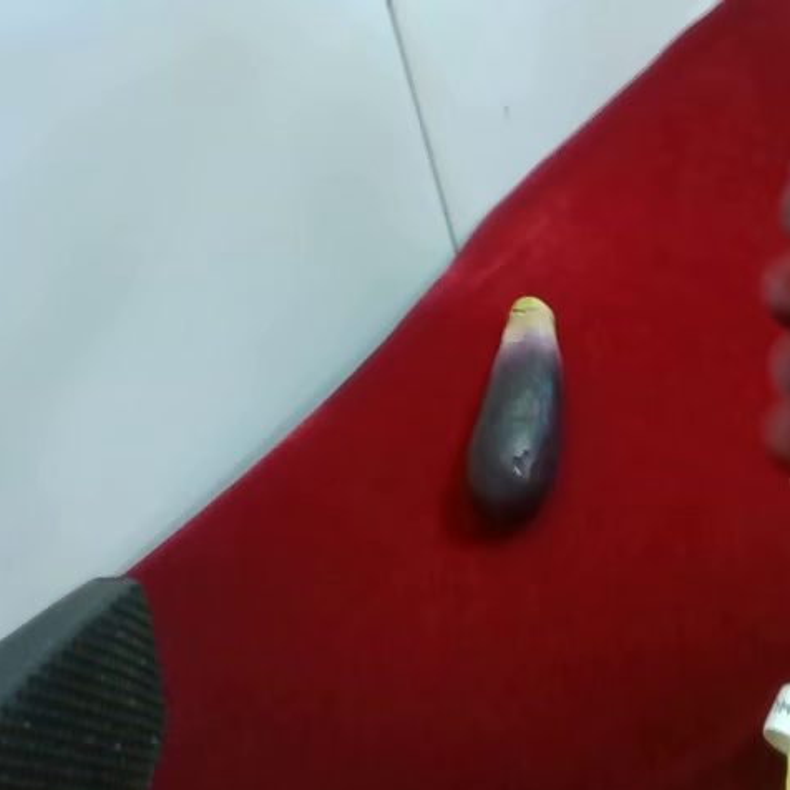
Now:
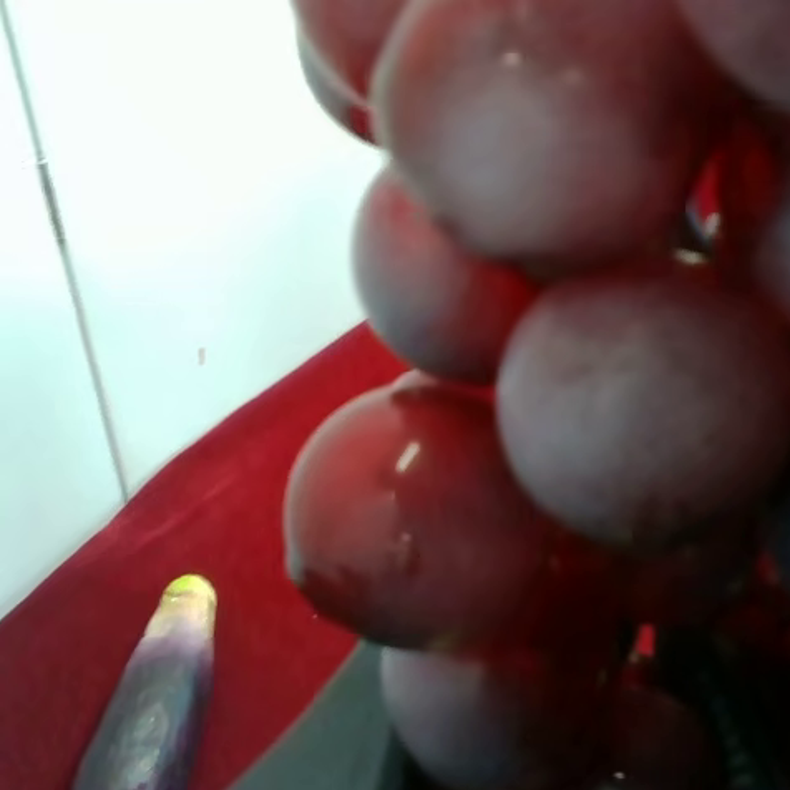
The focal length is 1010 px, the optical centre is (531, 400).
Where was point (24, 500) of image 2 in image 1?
[379, 246]
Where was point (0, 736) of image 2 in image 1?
[397, 433]
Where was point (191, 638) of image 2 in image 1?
[543, 341]
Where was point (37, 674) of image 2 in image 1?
[416, 387]
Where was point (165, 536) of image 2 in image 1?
[497, 274]
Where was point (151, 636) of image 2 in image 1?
[509, 342]
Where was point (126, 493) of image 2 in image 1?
[456, 245]
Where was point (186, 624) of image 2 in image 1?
[536, 331]
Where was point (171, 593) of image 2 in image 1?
[517, 310]
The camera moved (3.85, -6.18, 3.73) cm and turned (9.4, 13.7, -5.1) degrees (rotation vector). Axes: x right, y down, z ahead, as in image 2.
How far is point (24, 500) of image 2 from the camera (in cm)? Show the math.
In image 1: (379, 246)
Lens distortion: small
Without the rotation = (379, 246) rotated by (-9.4, -13.7, 5.1) degrees = (129, 384)
Shift in y = 384 - 500 = -116 px
Pixels from centre = 384 - 400 = -16 px
Depth = (focal length × move down - pixels from centre × move ahead) / shift = (1010 × (-6.18) - (-16) × 3.73) / (-116) = (-6241.8 - (-59.68)) / (-116) = -6182.12 / (-116) = 53.3 cm
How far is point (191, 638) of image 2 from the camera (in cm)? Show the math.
In image 1: (543, 341)
Lens distortion: small
Without the rotation = (543, 341) rotated by (-9.4, -13.7, 5.1) degrees = (295, 499)
Shift in y = 499 - 638 = -139 px
Pixels from centre = 499 - 400 = 99 px
Depth = (focal length × move down - pixels from centre × move ahead) / shift = (1010 × (-6.18) - 99 × 3.73) / (-139) = (-6241.8 - 369.27) / (-139) = -6611.07 / (-139) = 47.6 cm
